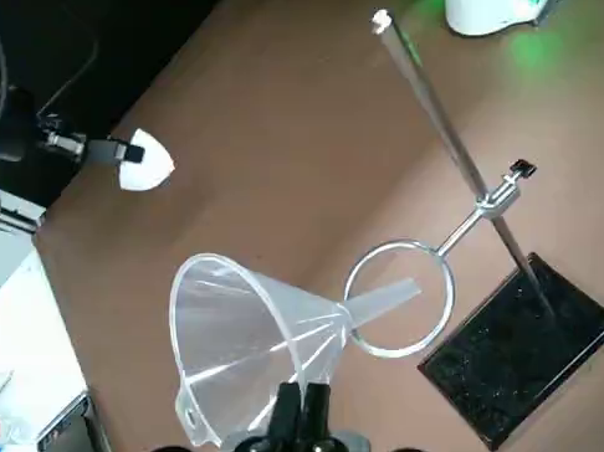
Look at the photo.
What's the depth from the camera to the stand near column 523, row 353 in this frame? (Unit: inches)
21.5 inches
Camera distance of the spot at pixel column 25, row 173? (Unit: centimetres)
126.1 centimetres
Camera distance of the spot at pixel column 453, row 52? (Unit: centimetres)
79.4 centimetres
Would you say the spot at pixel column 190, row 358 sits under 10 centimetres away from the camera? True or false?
false
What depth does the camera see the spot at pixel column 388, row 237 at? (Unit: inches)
28.5 inches
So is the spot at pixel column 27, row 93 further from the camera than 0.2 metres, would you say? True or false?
true
